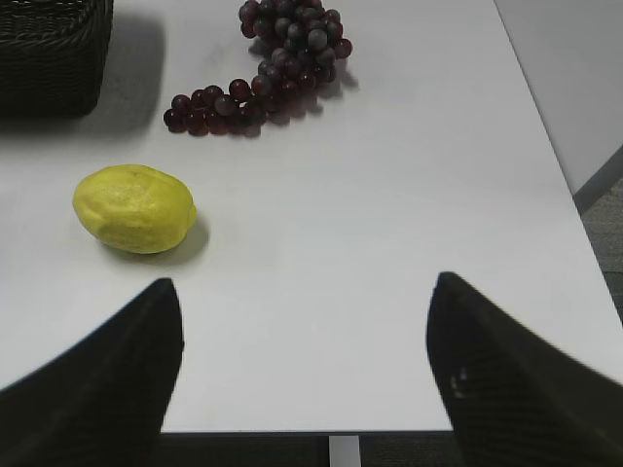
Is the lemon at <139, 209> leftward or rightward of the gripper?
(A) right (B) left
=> B
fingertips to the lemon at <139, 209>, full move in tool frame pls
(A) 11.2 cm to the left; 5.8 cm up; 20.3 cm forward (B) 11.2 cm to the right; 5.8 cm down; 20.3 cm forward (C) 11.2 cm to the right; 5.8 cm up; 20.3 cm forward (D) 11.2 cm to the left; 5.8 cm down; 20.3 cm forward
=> D
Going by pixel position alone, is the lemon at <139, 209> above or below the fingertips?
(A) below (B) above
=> B
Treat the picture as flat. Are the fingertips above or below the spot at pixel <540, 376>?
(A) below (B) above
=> B
